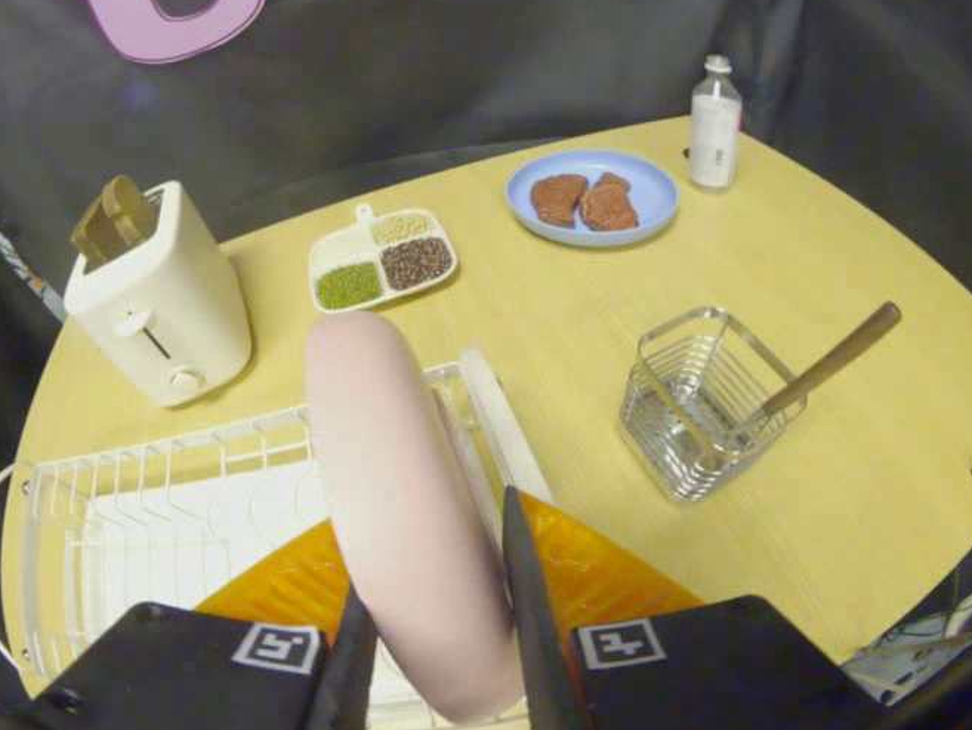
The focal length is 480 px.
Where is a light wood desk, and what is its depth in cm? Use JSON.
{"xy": [829, 508], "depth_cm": 24.6}
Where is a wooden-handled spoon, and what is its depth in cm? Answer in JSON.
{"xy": [829, 362], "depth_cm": 20.6}
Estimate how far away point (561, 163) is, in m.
0.621
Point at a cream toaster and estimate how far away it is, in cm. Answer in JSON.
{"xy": [159, 308], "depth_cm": 35.2}
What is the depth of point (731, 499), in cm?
28.0
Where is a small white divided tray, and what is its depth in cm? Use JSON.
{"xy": [382, 259], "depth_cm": 53.6}
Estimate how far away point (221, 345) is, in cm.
41.1
